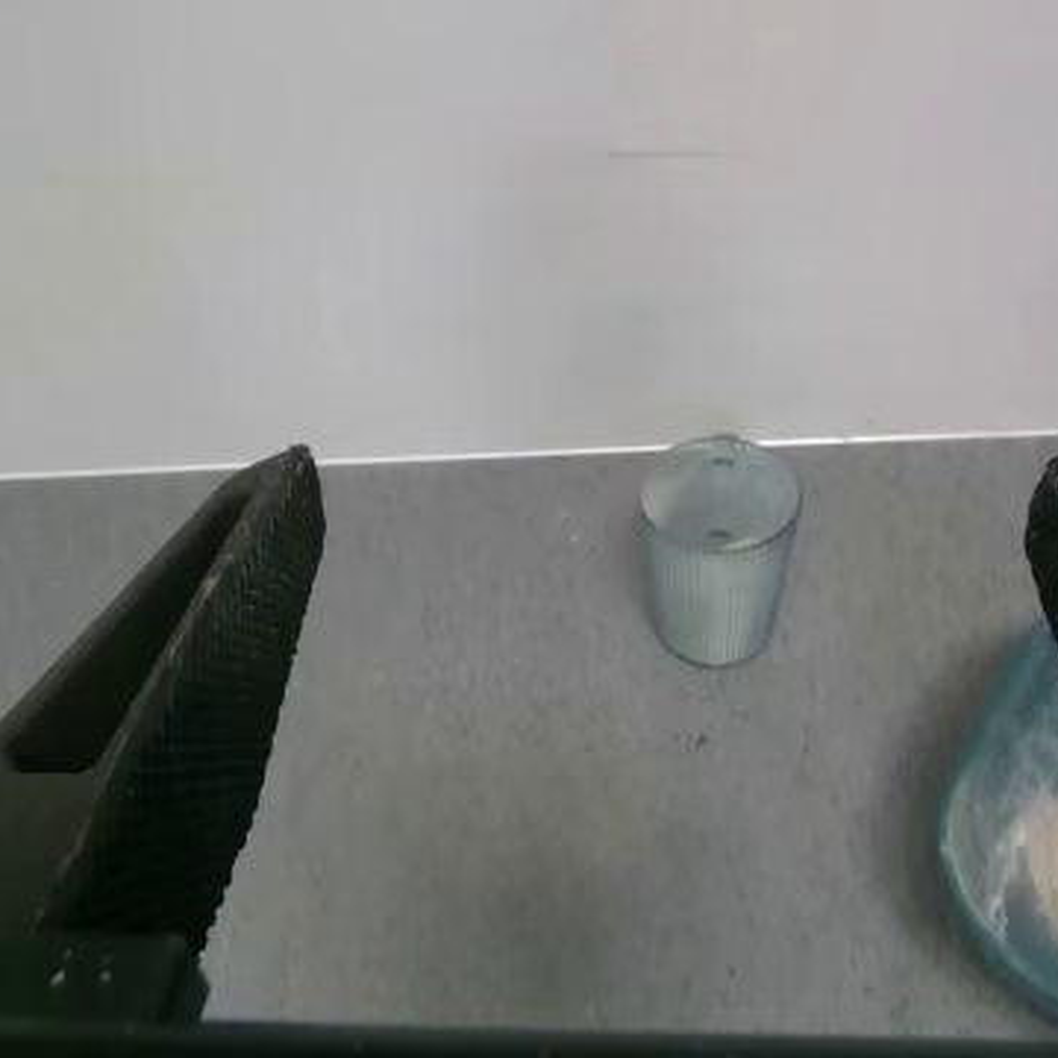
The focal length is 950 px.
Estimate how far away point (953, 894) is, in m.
0.368
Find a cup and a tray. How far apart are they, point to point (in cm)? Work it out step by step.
Cup: at (718, 551), depth ≈ 46.0 cm
Tray: at (983, 809), depth ≈ 43.2 cm
Difference across the image ≈ 16.6 cm
Depth difference = 46.0 − 43.2 = 2.8 cm
Distance = √(difference across the image² + depth difference²) = √(16.6² + 2.8²) = 16.8 cm
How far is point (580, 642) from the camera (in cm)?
56.4
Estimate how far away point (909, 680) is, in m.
0.527
